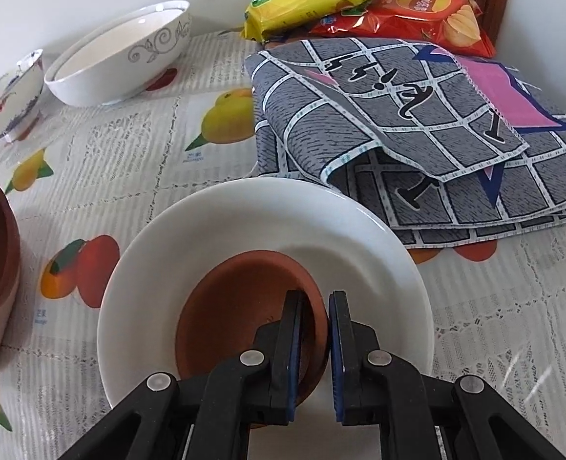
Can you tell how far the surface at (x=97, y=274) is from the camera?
Around 175 mm
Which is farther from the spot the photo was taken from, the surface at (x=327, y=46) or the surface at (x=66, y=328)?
The surface at (x=327, y=46)
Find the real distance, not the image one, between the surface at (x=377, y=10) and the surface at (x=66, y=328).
Around 392 mm
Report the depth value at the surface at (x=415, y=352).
Around 86 mm
